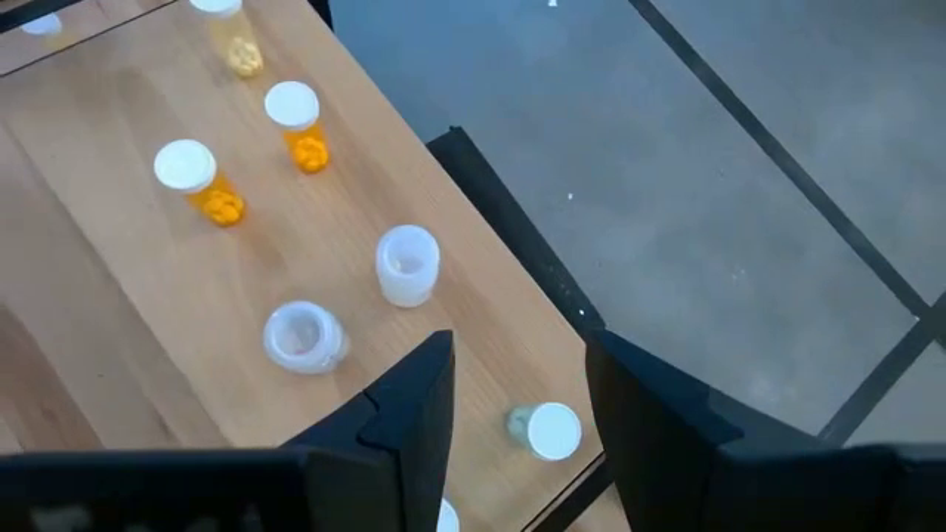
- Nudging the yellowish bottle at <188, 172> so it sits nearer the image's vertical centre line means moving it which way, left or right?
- Right
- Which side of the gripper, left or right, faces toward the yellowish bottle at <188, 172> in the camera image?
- Left
